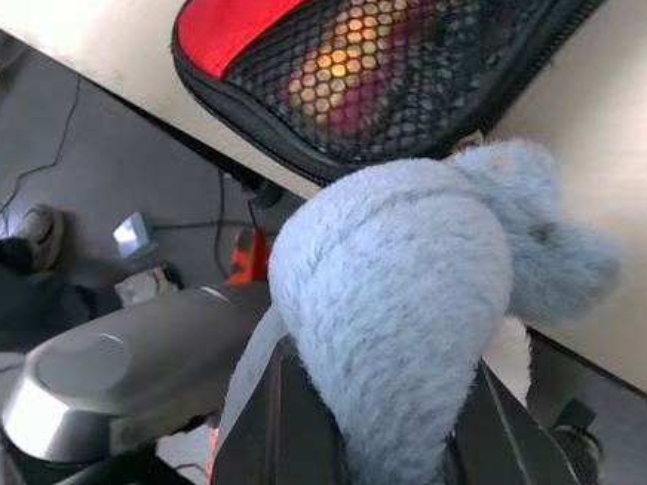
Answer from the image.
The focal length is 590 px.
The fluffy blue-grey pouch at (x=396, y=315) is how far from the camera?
It's about 65 millimeters away.
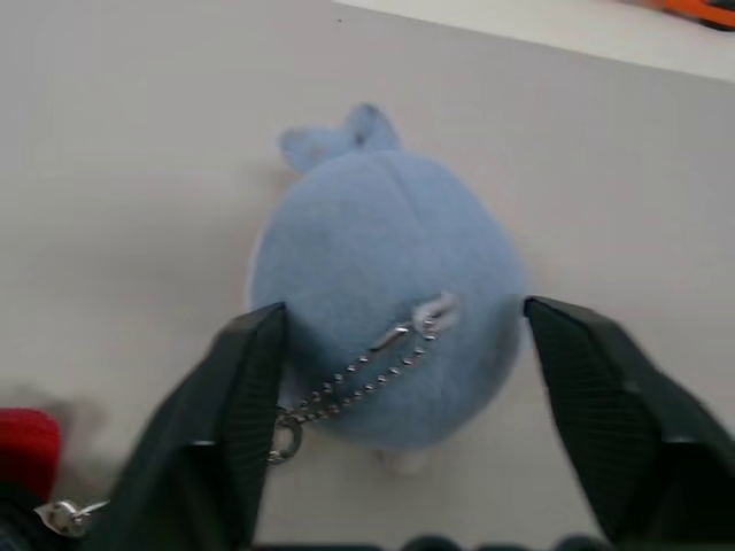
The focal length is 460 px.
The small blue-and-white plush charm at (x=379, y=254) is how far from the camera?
It's about 95 millimeters away.
